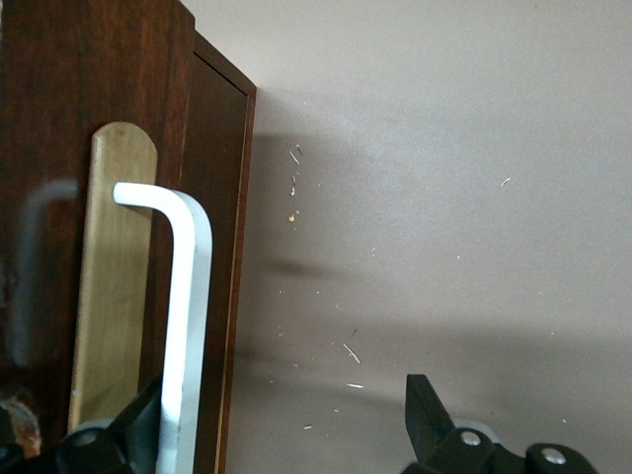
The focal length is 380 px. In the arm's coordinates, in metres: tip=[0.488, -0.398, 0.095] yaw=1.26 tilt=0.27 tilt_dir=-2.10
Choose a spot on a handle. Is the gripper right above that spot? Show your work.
Handle: pixel (188, 295)
Going straight down, the gripper lands at: (344, 326)
Gap right in the image ≈ -0.014 m
Gap up in the image ≈ 0.048 m
Image right, in the arm's axes = (cos(yaw), sin(yaw)) = (cos(1.26), sin(1.26)) = (0.306, 0.952)
Image up, in the arm's axes = (-sin(yaw), cos(yaw)) = (-0.952, 0.306)
Move = gap right * image right + gap up * image up = -0.014 * (0.306, 0.952) + 0.048 * (-0.952, 0.306) = (-0.050, 0.001) m
Target = tip + move = (0.488, -0.398) + (-0.050, 0.001) = (0.438, -0.397) m
Length of the move = sqrt((-0.050)^2 + 0.001^2) = 0.050 m
Lined up (within 0.02 m)? 0.050 >= 0.02, so no
